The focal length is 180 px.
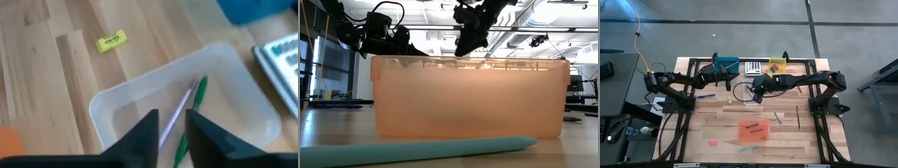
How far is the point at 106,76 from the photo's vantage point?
28.6 cm

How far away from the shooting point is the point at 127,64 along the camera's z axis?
29.1 centimetres

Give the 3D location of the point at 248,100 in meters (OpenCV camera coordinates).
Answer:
(0.150, 0.025, 0.267)

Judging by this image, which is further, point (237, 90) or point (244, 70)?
point (237, 90)

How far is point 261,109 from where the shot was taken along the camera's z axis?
0.263m

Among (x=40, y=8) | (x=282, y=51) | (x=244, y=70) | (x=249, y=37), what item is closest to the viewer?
(x=244, y=70)

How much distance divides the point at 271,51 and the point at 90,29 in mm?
287

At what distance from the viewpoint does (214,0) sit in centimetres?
32.8

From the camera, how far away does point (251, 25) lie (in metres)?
0.310

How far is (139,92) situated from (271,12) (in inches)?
10.43

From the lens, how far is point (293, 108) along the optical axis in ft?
0.747

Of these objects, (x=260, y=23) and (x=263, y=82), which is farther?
(x=260, y=23)

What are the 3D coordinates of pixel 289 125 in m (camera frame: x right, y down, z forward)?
(0.204, 0.060, 0.255)

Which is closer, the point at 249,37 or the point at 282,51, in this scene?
the point at 282,51

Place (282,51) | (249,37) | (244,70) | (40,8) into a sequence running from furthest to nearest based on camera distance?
(40,8) > (249,37) > (282,51) > (244,70)

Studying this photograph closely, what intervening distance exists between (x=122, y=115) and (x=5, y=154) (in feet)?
0.460

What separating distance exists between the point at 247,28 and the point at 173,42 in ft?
0.437

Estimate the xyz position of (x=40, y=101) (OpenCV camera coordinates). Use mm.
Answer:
(-160, 26, 275)

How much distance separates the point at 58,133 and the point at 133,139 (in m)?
0.231

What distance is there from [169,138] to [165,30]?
0.572 ft

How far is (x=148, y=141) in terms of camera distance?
6.6 cm

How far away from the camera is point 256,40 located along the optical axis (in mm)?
300

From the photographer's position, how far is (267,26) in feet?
1.012
